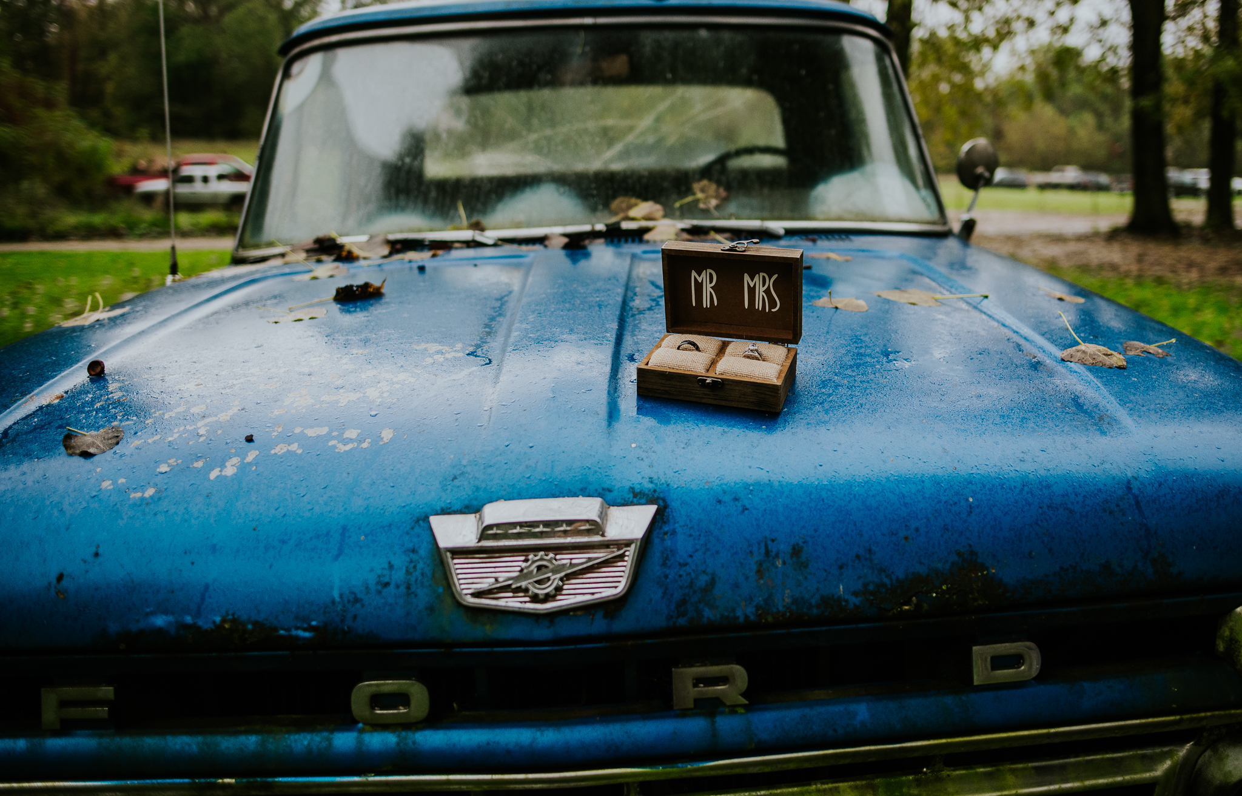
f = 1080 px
**Edge to edge, how wide is the wooden ring box (m)? Leave out the unit.**
0.17

**Estimate how far from the lens the windshield is. (Unit: m) Leave out the unit.**
2.01

**Can u tell how long the windshield is
(Unit: m) Leave out the unit.**
1.21

**need distance the chrome badge at pixel x=543, y=553 to the windshield at pixel x=589, y=131
(Unit: m) Leave out the unit.**
1.12

